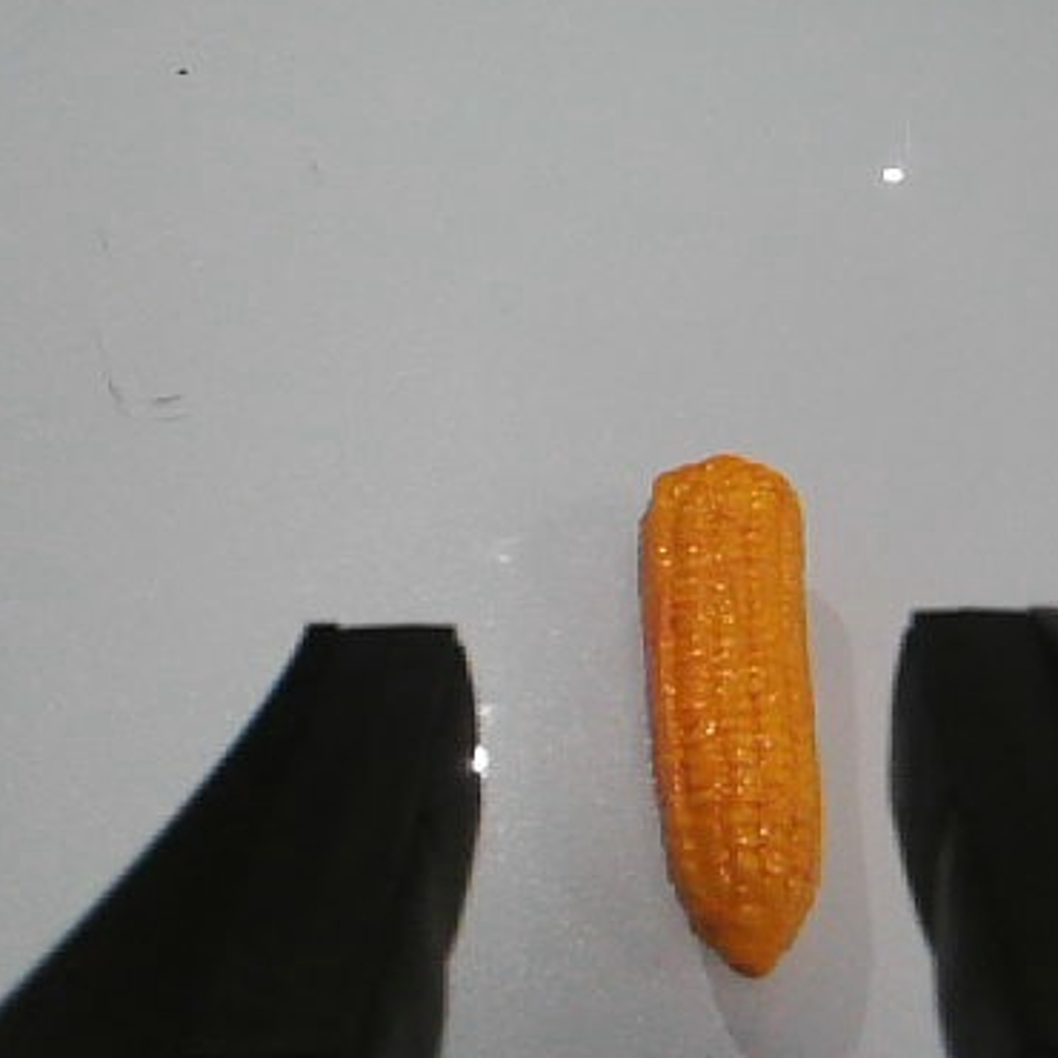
In the real world, how long is the corn at (x=722, y=530), in mm?
132 mm.

Does the corn at (x=722, y=530) measure wider than 60 mm across?
Nope.

